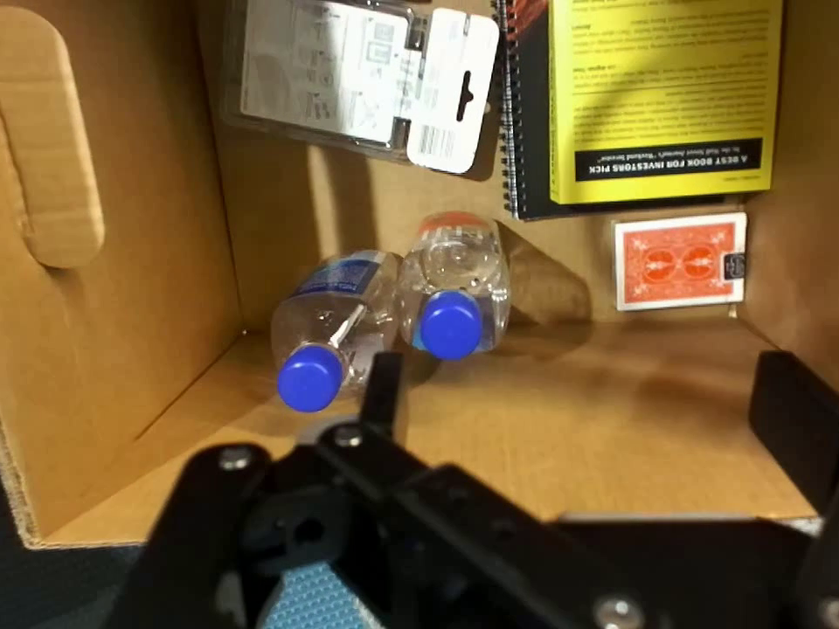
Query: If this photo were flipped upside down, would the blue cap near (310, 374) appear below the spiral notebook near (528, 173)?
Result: no
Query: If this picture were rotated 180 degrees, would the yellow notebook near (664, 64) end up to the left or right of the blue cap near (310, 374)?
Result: left
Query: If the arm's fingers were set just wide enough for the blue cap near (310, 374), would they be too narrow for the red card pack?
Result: yes
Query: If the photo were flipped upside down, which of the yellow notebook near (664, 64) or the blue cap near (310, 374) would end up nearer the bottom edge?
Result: the yellow notebook
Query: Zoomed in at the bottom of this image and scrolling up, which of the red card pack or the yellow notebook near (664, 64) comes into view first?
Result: the red card pack
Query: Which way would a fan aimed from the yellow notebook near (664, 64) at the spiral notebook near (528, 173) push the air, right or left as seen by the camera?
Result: left
